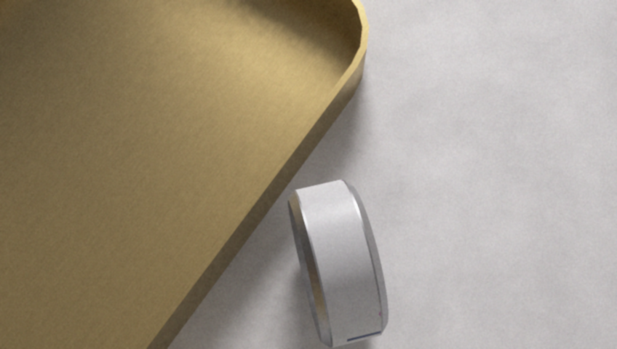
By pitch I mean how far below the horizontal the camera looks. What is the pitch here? approx. 68 degrees
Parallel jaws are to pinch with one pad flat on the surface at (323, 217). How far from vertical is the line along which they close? approx. 21 degrees
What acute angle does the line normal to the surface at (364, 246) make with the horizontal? approx. 82 degrees
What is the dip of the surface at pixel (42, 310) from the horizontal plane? approx. 0 degrees
